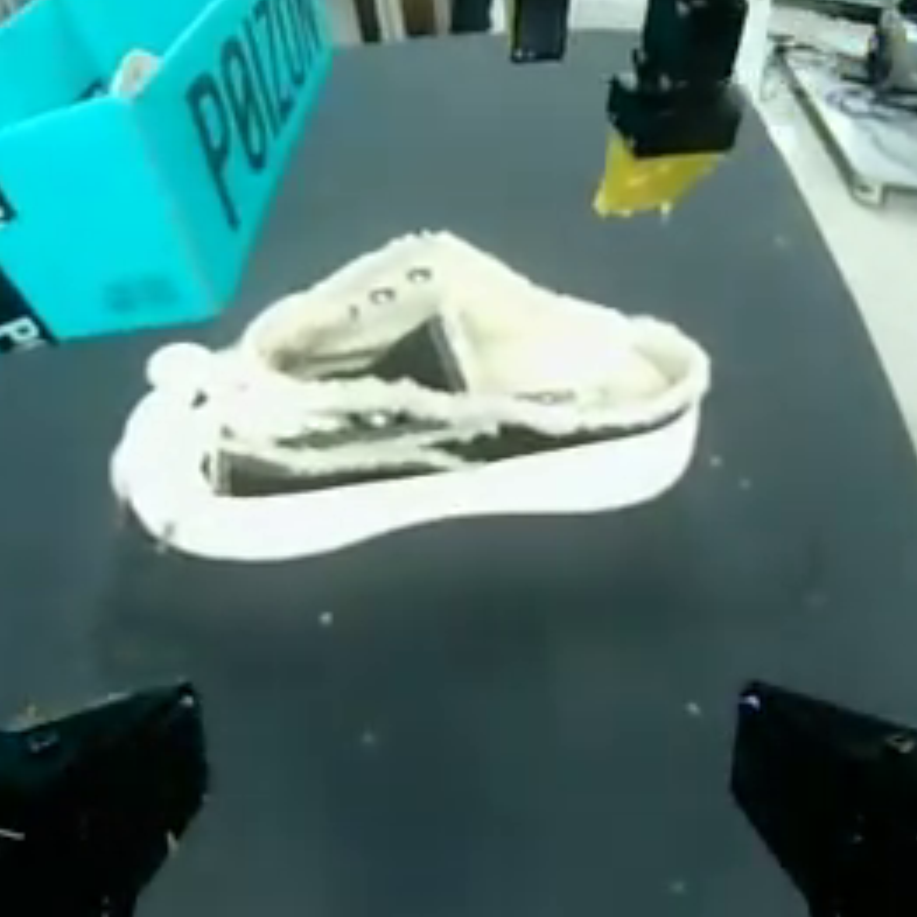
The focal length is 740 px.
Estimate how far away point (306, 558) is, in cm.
32.0
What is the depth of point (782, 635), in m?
0.278
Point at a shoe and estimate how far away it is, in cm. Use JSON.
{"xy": [400, 435], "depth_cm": 26.9}
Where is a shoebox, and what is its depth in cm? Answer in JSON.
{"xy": [36, 208], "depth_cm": 34.6}
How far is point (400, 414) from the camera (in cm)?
24.9
